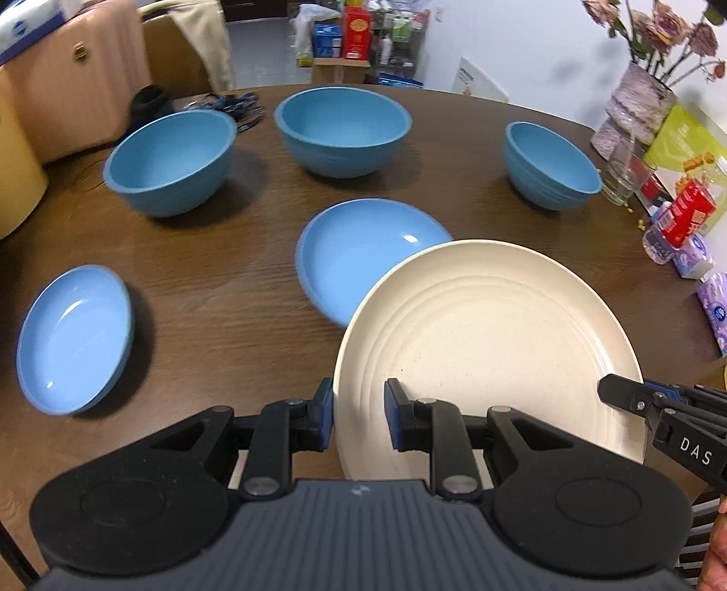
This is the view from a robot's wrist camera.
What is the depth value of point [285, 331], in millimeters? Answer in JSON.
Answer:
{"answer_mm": 284}
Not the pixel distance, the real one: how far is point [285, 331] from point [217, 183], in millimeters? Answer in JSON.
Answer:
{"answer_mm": 176}
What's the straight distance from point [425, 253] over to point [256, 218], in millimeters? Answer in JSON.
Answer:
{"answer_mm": 226}
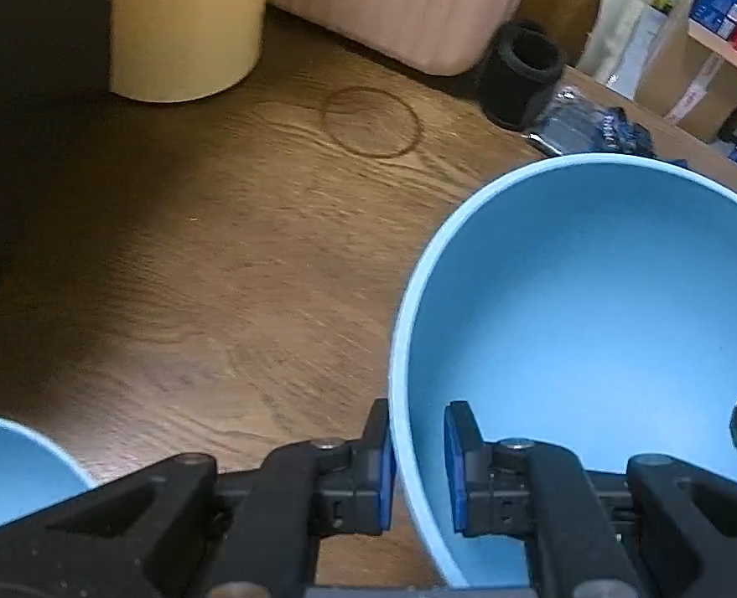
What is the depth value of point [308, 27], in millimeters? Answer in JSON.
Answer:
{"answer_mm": 520}
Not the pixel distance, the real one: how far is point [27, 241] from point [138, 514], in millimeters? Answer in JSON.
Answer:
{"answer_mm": 338}
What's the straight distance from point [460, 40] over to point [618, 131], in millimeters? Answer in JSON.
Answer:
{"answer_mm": 166}
